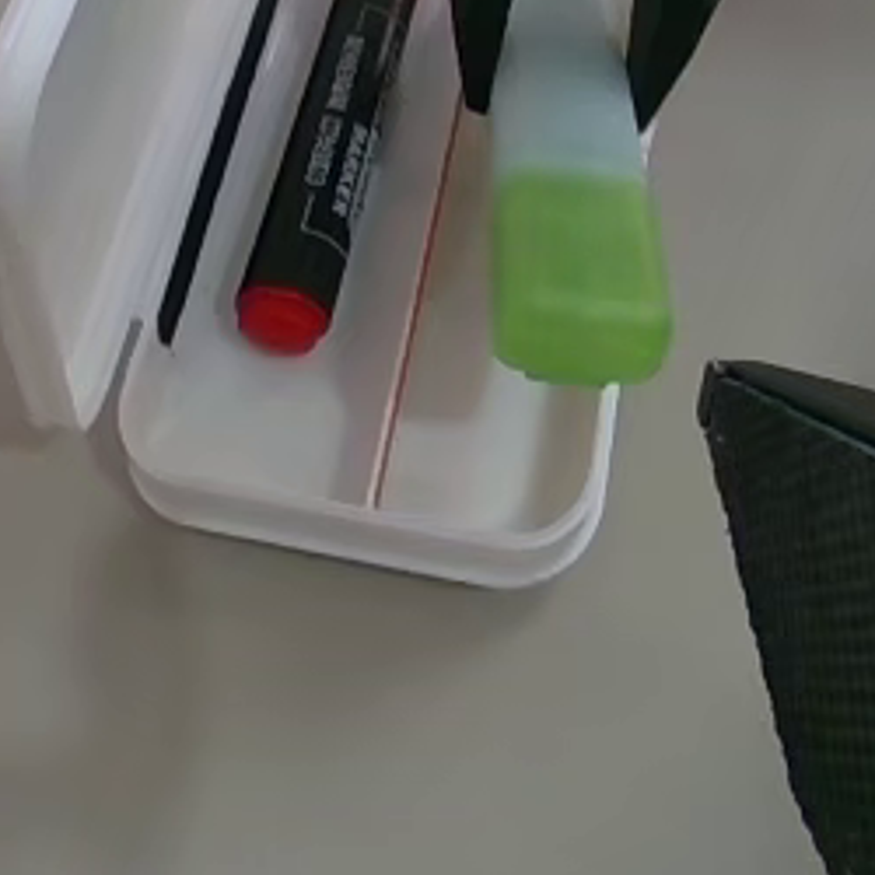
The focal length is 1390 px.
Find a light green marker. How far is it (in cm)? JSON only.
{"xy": [579, 281], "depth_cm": 19.2}
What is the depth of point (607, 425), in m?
0.239
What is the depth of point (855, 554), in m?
0.081
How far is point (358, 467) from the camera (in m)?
0.244
